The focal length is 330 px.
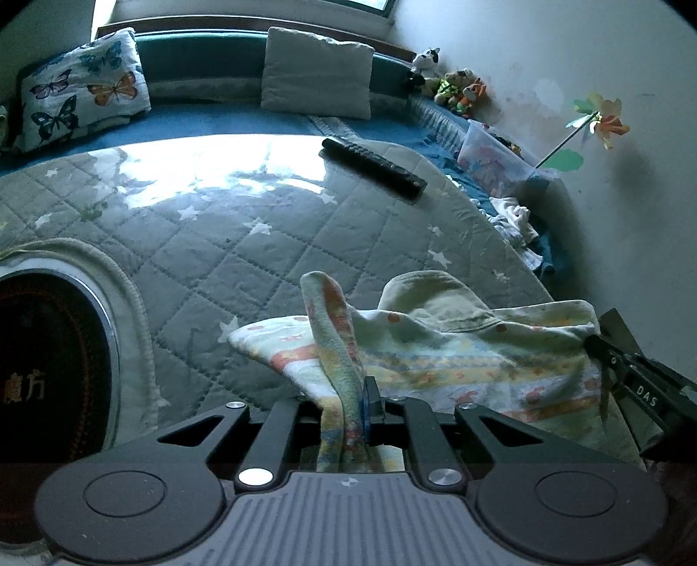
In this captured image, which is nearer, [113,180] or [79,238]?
[79,238]

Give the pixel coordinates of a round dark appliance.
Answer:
[48, 370]

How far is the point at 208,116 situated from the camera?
1.163 metres

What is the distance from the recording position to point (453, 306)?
0.271m

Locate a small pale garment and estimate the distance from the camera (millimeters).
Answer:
[458, 353], 230 millimeters

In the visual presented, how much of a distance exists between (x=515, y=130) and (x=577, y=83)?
460 millimetres

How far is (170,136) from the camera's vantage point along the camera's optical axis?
3.250 ft

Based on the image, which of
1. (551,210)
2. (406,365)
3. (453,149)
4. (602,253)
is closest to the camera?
(406,365)

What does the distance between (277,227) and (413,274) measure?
139mm

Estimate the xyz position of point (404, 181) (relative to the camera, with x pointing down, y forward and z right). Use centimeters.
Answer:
(-17.1, 42.3, 7.3)

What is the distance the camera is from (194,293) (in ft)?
0.754

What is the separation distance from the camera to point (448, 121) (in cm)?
149.1

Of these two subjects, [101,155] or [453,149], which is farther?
[453,149]

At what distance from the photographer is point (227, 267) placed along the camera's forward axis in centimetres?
25.5

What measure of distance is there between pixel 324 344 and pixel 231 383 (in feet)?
0.319

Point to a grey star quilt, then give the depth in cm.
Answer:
[244, 244], 27.8 cm

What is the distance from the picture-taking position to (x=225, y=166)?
35.2cm

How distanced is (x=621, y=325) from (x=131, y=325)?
154.6 cm

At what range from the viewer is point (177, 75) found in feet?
3.667

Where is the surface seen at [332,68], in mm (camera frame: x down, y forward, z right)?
(-1229, 1350, -99)
